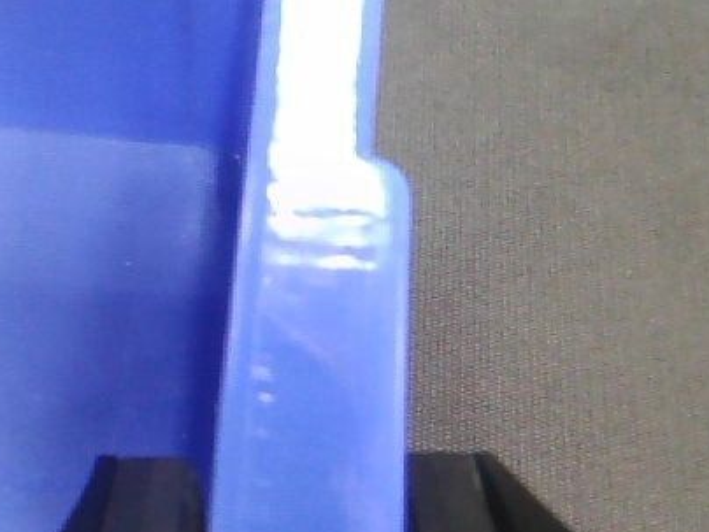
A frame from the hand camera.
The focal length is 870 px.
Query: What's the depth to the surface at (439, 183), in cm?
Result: 35.5 cm
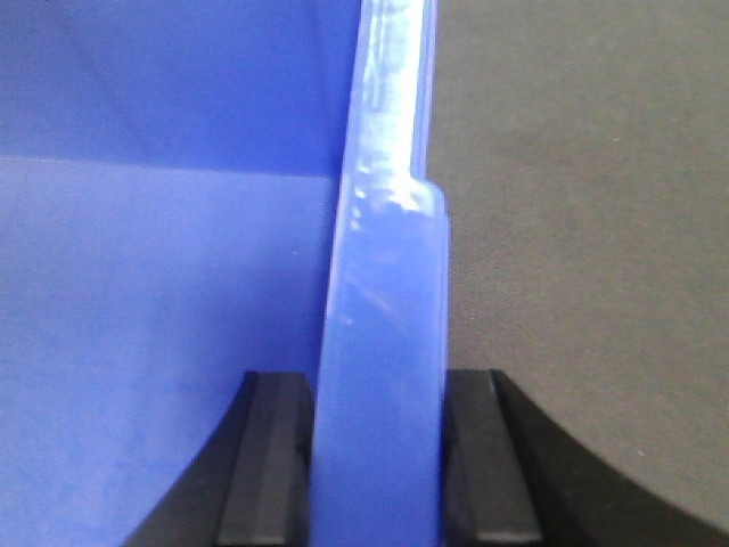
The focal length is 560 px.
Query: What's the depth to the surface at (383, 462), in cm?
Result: 10.0 cm
